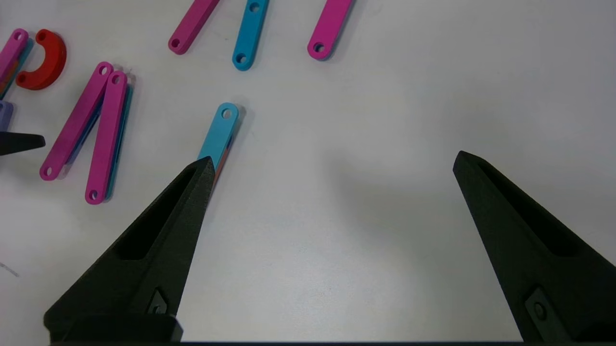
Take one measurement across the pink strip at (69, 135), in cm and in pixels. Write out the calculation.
Actual size ≈ 12.8 cm
Opposite edges: (45, 179), (109, 63)
Size in the image = √((109 - 45)² + (179 - 63)²) = 132 px
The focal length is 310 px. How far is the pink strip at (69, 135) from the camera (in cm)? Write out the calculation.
Distance = focal length · actual size / size in the image = 310 · 12.8 / 132 = 30.1 cm
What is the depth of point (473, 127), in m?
0.24
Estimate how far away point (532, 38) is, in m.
0.24
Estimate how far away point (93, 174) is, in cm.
28.9
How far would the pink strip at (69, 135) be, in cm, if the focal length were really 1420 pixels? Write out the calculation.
Distance = focal length · actual size / size in the image = 1420 · 12.8 / 132 = 137.7 cm
